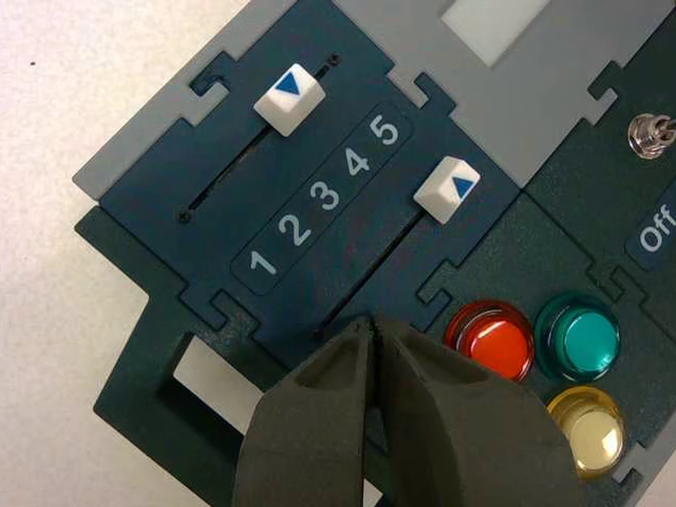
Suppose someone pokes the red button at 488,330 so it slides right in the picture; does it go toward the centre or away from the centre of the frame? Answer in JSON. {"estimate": "away from the centre"}
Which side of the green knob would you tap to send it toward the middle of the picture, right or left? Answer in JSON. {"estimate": "right"}
